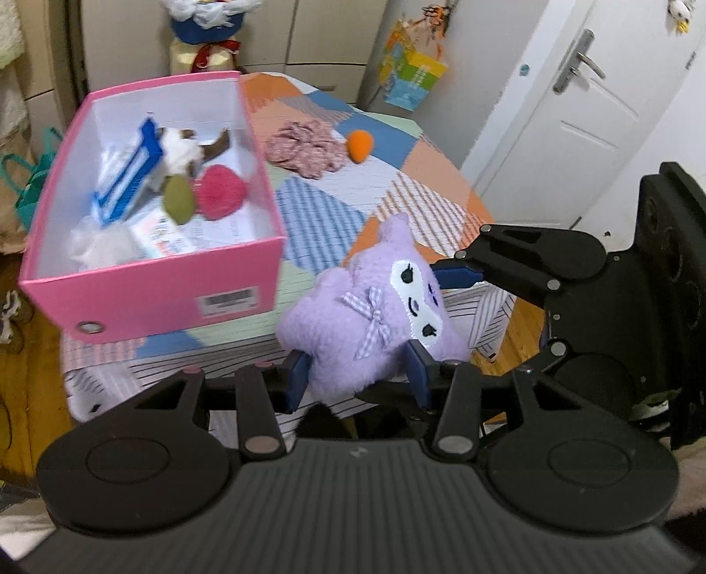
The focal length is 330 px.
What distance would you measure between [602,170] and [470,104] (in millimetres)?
814

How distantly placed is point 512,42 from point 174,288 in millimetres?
852

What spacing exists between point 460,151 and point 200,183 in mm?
747

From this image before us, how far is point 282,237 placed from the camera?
21.4cm

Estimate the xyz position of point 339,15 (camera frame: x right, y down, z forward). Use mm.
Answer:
(-59, -903, 901)

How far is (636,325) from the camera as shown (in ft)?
0.38

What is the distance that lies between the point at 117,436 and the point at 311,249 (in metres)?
0.31

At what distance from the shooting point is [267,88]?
0.53 meters

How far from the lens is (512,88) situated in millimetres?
660

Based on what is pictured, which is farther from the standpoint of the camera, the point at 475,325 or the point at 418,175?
the point at 418,175

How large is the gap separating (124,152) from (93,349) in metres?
0.21

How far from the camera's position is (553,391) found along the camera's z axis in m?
0.08

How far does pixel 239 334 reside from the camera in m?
0.28

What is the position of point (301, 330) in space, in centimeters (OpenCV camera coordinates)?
(-2.5, 2.6, 14.6)

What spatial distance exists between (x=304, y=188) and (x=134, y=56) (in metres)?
0.87

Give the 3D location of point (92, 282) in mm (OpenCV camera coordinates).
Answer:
(-173, 7, 166)

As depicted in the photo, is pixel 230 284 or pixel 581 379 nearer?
pixel 581 379

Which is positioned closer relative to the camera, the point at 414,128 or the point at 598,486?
the point at 598,486

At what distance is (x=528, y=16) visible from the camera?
1.688ft

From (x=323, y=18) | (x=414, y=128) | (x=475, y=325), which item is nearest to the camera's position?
(x=475, y=325)

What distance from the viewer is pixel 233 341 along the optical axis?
0.901 feet

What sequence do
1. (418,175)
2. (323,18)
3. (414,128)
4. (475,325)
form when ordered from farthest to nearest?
(323,18)
(414,128)
(418,175)
(475,325)

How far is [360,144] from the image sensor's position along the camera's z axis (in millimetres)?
454
